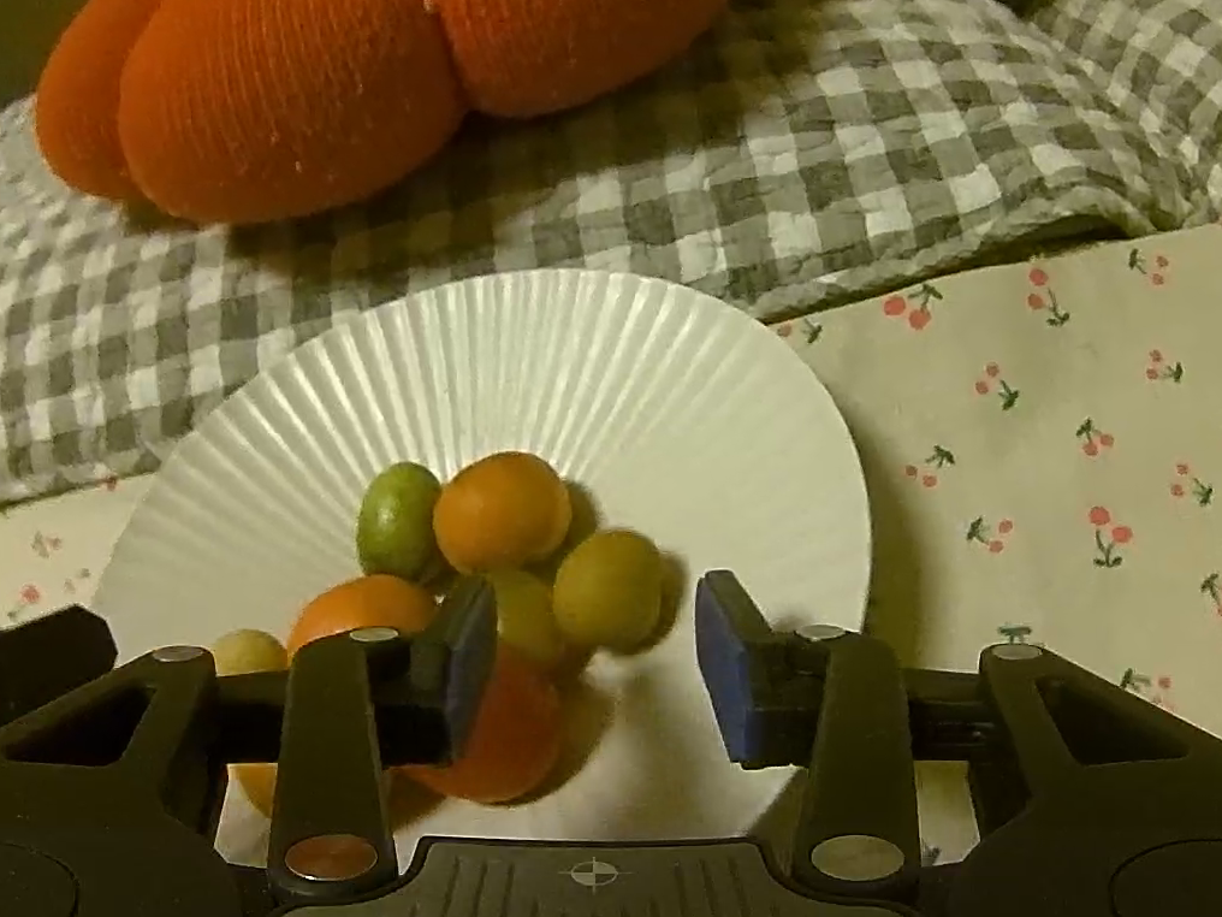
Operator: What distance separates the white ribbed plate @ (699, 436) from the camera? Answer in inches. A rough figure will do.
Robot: Its depth is about 9 inches.
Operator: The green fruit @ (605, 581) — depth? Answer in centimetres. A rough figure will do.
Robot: Its depth is about 20 centimetres.
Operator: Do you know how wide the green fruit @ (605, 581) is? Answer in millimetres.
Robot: Looks like 25 millimetres.
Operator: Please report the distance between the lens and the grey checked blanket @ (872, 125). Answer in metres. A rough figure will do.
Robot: Estimated at 0.29 metres.
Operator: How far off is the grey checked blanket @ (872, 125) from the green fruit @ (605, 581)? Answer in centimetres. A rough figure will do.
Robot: About 19 centimetres, straight-line.
